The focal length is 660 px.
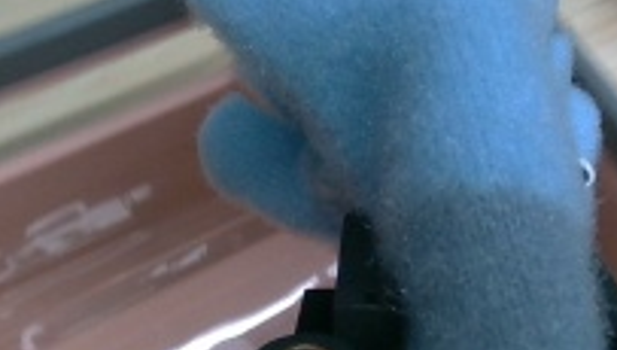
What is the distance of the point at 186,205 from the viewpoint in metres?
0.22

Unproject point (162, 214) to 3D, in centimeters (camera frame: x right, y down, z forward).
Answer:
(-4.5, 1.3, 21.4)

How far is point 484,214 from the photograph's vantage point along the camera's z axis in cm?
7.8

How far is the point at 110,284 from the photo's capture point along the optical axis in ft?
0.70

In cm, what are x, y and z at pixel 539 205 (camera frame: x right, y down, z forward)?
(2.9, 0.4, 7.9)

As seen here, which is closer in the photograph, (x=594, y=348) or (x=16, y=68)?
(x=594, y=348)

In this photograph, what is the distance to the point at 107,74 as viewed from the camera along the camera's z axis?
250 mm

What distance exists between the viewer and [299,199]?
116 mm

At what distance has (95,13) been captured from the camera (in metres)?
0.15

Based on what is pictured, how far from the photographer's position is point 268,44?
101 millimetres

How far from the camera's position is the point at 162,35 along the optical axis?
0.16 metres

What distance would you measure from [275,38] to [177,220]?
0.13 m

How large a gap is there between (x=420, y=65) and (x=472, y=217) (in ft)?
0.08

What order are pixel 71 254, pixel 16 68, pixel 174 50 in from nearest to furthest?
1. pixel 16 68
2. pixel 71 254
3. pixel 174 50

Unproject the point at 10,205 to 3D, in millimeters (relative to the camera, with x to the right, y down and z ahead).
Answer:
(-75, 8, 179)

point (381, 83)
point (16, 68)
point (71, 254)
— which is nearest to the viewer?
point (381, 83)

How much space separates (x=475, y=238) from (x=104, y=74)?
0.658 feet

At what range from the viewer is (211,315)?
0.21 m

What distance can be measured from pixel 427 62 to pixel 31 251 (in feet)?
0.48

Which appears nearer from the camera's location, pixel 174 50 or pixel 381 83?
pixel 381 83

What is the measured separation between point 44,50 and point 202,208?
8.4cm

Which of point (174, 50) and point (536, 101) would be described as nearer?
point (536, 101)

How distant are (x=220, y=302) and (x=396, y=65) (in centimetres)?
13.5
